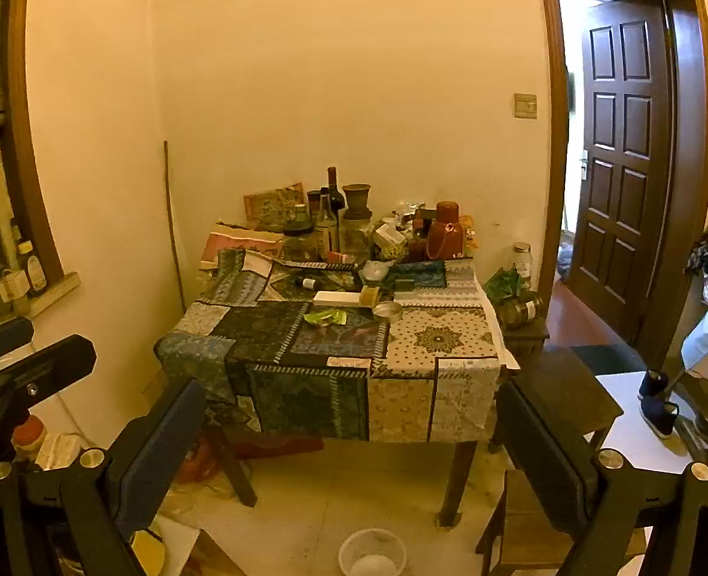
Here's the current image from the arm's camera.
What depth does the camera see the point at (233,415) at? 77.7 cm
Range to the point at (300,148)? 122.0 cm
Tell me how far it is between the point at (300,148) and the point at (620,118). 169.6 cm
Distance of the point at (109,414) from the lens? 101.3 cm
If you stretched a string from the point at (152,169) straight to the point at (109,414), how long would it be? 92.8 cm
